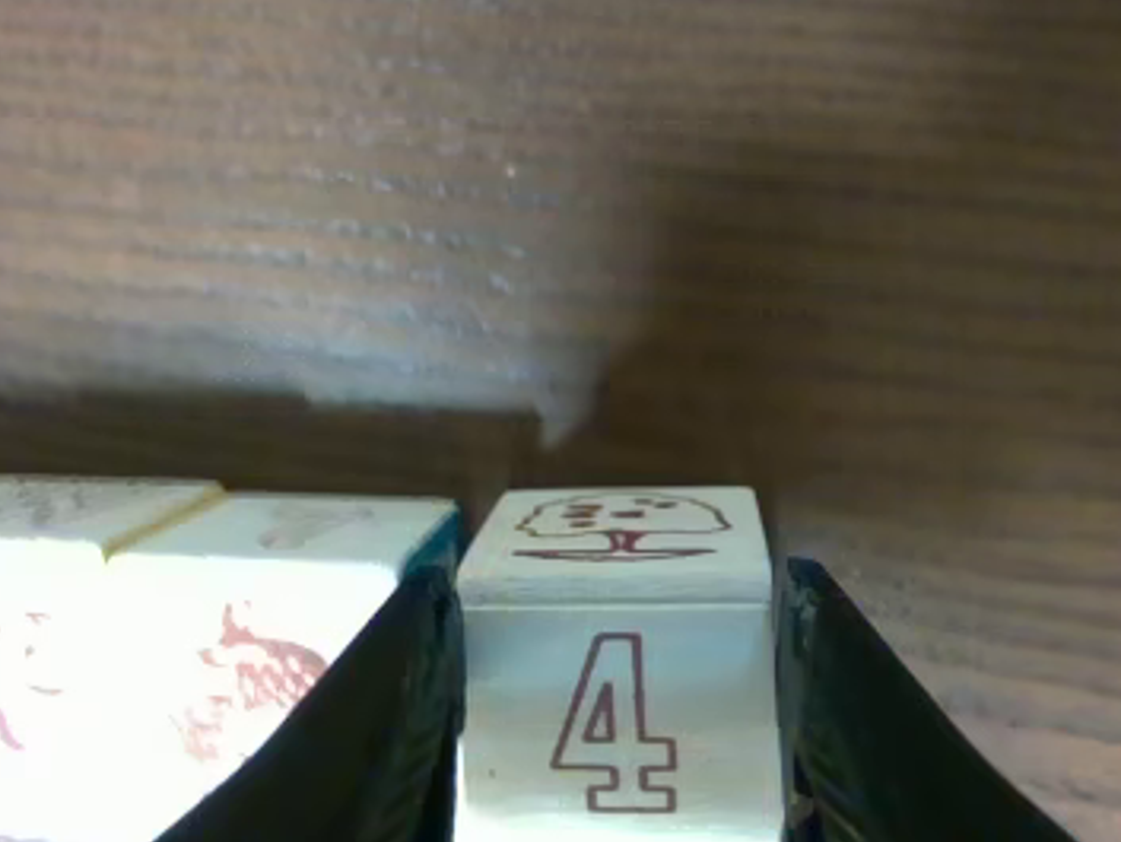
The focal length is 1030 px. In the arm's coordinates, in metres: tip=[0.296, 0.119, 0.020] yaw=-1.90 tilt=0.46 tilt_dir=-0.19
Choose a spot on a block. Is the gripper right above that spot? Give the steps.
Block: pixel (620, 729)
Spot straight below the gripper: (597, 656)
Gap right in the image ~ 0.003 m
Gap up in the image ~ -0.004 m
Image right, in the arm's axes = (cos(yaw), sin(yaw)) = (cos(-1.90), sin(-1.90)) = (-0.323, -0.946)
Image up, in the arm's axes = (-sin(yaw), cos(yaw)) = (0.946, -0.323)
Move = gap right * image right + gap up * image up = 0.003 * (-0.323, -0.946) + (-0.004) * (0.946, -0.323) = (-0.005, -0.002) m
Target = tip + move = (0.296, 0.119) + (-0.005, -0.002) = (0.291, 0.117) m
Distance to move = sqrt((-0.005)**2 + (-0.002)**2) = 0.005 m
Lined up (within 0.02 m)? 0.005 < 0.02, so yes
